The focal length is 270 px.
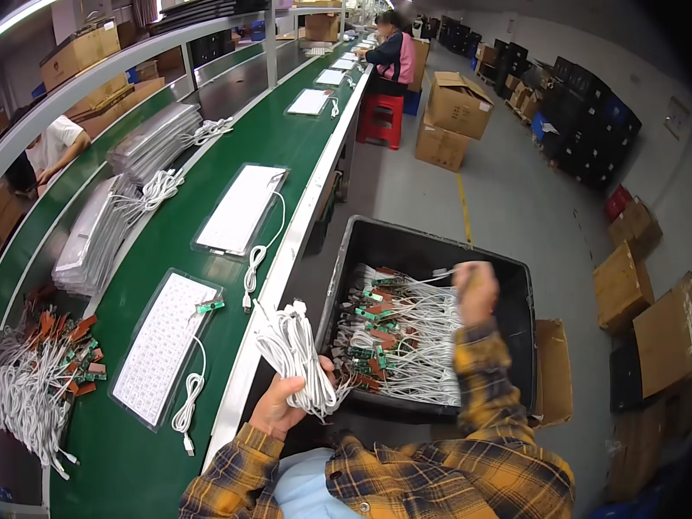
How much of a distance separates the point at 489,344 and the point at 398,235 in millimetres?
525

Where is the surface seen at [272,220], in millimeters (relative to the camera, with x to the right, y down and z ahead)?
(-172, -92, 611)

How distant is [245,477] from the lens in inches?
9.63

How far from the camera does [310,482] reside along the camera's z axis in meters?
0.262

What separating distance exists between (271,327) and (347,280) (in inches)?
18.49

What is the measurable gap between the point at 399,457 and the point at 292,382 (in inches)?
6.42

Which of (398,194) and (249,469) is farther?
(398,194)

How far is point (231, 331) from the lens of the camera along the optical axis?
0.458 metres

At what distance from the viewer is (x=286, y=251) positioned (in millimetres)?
569

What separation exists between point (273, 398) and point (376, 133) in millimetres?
2333

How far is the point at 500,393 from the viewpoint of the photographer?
330mm

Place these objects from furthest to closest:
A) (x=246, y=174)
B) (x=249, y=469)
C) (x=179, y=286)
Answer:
(x=246, y=174) > (x=179, y=286) > (x=249, y=469)

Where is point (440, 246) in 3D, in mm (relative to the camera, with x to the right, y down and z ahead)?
(319, -44, 868)

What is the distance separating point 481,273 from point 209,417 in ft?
1.694

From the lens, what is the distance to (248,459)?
25.7 centimetres

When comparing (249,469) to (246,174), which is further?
(246,174)

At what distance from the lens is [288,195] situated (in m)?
0.668

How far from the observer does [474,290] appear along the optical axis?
0.377 m

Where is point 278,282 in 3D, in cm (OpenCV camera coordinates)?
(-13.5, 4.6, 52.1)

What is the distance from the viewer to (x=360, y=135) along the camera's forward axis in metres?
2.194

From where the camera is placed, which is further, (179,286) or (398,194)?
(398,194)

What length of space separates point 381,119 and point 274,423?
234.0 cm

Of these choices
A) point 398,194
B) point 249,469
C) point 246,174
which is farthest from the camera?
point 398,194
